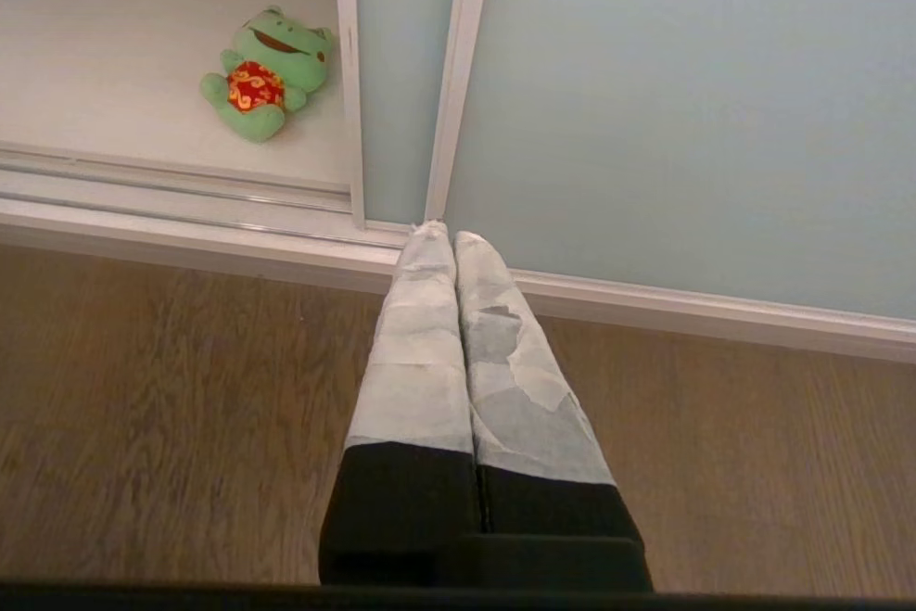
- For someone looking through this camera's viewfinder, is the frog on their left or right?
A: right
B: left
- B
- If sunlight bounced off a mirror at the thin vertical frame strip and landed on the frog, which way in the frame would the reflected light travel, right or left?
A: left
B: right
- A
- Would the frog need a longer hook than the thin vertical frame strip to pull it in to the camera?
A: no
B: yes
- B
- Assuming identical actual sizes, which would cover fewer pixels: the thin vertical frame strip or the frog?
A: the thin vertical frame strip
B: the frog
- B
